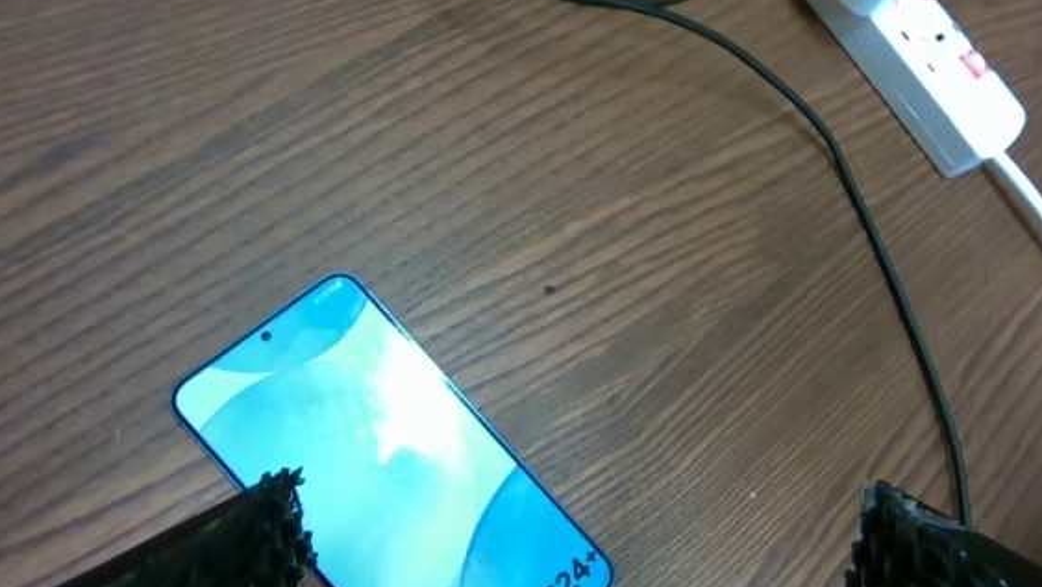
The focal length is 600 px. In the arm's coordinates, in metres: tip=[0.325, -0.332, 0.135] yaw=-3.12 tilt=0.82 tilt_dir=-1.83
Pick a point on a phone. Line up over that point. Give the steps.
Phone: at (459, 556)
Going straight down, the gripper lands at: (477, 508)
Gap right in the image ≈ -0.005 m
Gap up in the image ≈ -0.016 m
Image right, in the arm's axes = (cos(yaw), sin(yaw)) = (cos(-3.12), sin(-3.12)) = (-1.000, -0.022)
Image up, in the arm's axes = (-sin(yaw), cos(yaw)) = (0.022, -1.000)
Move = gap right × image right + gap up × image up = -0.005 × (-1.000, -0.022) + (-0.016) × (0.022, -1.000) = (0.005, 0.016) m
New position = tip + move = (0.325, -0.332) + (0.005, 0.016) = (0.330, -0.316) m
Distance to move = √(0.005² + 0.016²) = 0.017 m
Lined up to begin with (within 0.02 m)? 0.017 < 0.02, so yes
